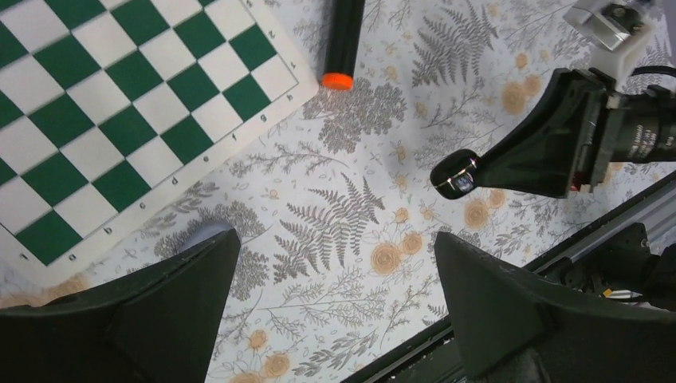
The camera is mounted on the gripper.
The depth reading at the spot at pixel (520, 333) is 77mm.
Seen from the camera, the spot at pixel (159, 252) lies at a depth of 338mm.
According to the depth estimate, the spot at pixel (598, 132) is 277mm from the camera.
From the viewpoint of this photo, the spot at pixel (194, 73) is 340mm away.
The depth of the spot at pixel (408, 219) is 434mm.
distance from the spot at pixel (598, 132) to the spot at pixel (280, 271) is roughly 326mm
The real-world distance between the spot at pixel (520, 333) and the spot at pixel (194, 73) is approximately 357mm.
